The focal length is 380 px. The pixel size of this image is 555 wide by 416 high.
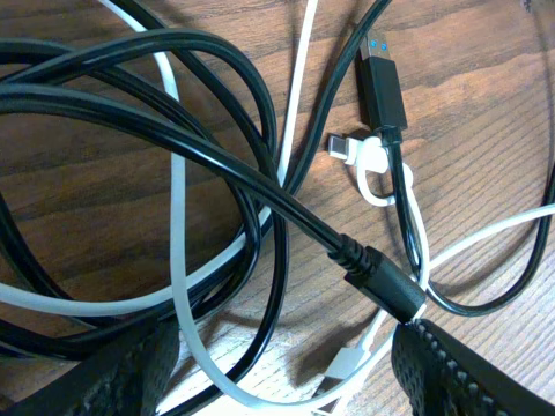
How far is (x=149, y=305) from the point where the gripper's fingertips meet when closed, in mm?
37

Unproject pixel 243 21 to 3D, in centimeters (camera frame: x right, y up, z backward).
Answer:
(-1.1, 6.2, -12.4)

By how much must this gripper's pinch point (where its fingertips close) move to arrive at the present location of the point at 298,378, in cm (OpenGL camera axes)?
(0.6, -2.6, -3.5)

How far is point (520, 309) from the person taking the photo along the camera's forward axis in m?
0.185

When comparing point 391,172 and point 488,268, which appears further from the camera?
point 488,268

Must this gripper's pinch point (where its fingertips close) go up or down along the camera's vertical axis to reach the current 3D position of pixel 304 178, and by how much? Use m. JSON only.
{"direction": "up", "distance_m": 0.044}

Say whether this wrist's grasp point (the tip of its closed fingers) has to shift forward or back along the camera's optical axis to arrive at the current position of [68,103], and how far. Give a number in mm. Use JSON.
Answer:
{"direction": "back", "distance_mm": 27}

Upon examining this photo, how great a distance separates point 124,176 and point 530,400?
0.106m

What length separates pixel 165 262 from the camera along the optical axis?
112 millimetres

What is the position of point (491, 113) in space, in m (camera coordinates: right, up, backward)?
(0.103, 0.045, -0.177)

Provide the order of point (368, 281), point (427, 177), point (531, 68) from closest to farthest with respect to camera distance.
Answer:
1. point (368, 281)
2. point (427, 177)
3. point (531, 68)

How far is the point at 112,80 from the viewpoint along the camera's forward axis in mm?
90

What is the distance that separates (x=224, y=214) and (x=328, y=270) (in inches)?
1.74

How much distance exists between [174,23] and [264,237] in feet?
0.233

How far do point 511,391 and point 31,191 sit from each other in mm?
115

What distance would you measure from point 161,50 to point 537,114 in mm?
193

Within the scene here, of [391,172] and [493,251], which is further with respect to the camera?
[493,251]

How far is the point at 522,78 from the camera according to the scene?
0.188 meters

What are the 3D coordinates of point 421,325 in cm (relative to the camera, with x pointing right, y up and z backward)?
(3.5, -2.8, -9.0)

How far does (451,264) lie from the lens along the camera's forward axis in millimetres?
164

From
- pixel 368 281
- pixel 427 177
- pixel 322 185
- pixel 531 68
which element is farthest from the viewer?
pixel 531 68

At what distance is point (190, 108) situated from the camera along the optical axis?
0.116 meters

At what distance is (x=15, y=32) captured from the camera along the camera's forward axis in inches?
3.83

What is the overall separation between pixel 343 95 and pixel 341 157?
2.4cm

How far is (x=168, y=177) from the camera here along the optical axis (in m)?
0.113

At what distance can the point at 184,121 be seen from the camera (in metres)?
0.096

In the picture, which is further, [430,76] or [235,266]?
[430,76]
